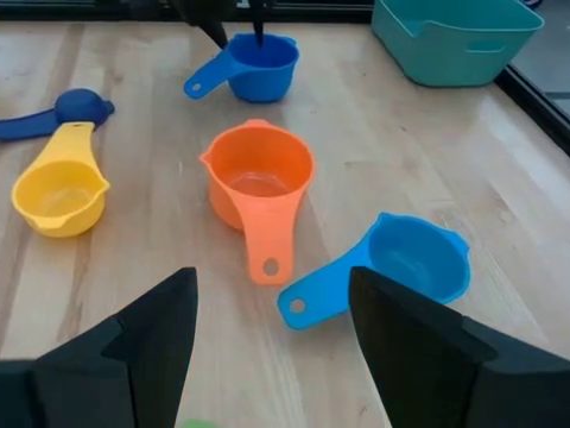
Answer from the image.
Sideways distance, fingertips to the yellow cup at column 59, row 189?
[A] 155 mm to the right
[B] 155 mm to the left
[B] 155 mm to the left
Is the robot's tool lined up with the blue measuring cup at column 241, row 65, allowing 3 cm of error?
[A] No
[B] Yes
[A] No
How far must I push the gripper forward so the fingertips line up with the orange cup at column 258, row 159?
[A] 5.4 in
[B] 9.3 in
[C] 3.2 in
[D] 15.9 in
[B] 9.3 in
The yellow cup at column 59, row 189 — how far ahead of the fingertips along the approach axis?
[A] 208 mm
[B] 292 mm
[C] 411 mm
[A] 208 mm
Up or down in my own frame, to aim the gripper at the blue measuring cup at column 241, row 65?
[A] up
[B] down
[A] up
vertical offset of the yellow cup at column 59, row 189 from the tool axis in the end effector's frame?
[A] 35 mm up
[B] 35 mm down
[B] 35 mm down
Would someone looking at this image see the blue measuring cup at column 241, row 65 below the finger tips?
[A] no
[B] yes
[A] no
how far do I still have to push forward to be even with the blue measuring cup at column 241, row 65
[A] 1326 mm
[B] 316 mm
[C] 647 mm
[B] 316 mm
